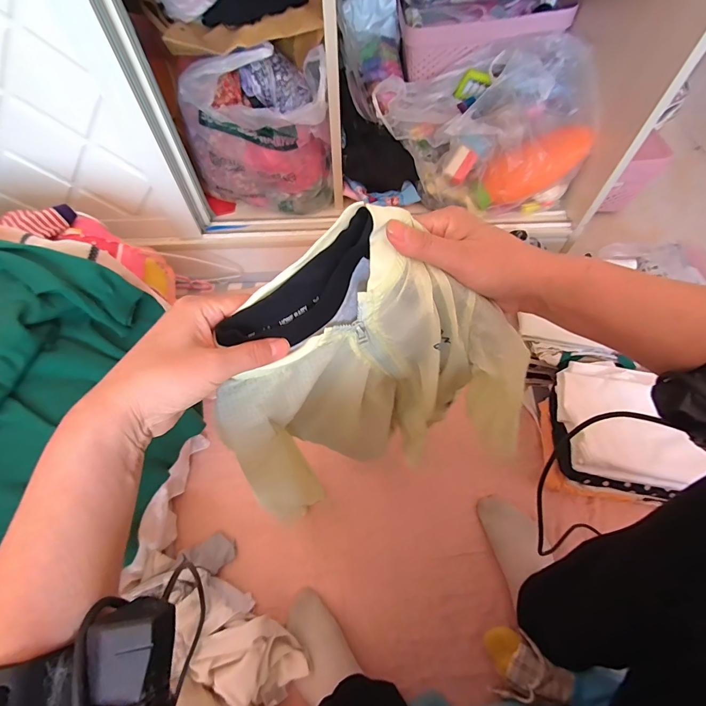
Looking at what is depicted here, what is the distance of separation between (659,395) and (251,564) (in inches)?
23.62

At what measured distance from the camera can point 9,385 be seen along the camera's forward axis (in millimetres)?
428

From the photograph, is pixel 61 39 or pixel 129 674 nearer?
pixel 129 674

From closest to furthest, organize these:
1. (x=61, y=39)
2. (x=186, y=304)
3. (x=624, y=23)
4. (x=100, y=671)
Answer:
(x=100, y=671)
(x=186, y=304)
(x=61, y=39)
(x=624, y=23)

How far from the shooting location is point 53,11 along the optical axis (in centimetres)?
47.5

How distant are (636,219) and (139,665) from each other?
1307 millimetres

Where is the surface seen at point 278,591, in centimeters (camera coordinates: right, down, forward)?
(-12.1, 38.4, 58.1)

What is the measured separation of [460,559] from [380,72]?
3.290 feet

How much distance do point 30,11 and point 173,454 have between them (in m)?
0.631

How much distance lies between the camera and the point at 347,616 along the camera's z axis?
558mm

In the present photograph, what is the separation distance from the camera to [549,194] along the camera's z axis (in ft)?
2.593

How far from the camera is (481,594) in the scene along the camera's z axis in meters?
0.565

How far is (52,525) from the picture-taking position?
0.577ft

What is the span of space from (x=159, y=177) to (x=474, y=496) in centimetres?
81.5

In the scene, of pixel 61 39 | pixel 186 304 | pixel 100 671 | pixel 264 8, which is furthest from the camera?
pixel 264 8

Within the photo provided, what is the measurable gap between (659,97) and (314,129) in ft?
1.901

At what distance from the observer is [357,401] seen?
373 millimetres

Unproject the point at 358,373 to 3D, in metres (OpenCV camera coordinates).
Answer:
(0.005, 0.018, 0.324)

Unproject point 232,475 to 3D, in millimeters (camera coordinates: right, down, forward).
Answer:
(-214, 216, 638)

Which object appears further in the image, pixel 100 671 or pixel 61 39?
pixel 61 39

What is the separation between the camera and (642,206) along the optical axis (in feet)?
3.211

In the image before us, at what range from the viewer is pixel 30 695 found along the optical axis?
0.509ft

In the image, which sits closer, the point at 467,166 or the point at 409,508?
the point at 409,508
